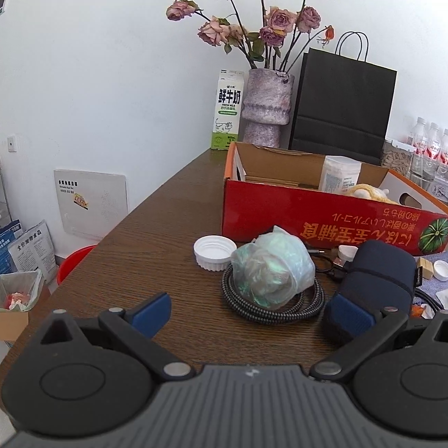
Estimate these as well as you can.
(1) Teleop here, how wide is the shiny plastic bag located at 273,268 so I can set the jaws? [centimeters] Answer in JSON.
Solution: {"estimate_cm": 6}
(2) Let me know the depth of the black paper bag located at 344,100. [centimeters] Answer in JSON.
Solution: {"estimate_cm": 60}
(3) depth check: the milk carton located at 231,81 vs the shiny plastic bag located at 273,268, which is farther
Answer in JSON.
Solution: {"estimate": "milk carton"}
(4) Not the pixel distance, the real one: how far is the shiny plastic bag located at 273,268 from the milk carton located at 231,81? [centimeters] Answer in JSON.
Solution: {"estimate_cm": 62}
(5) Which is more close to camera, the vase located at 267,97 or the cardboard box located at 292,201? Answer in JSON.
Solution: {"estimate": "cardboard box"}
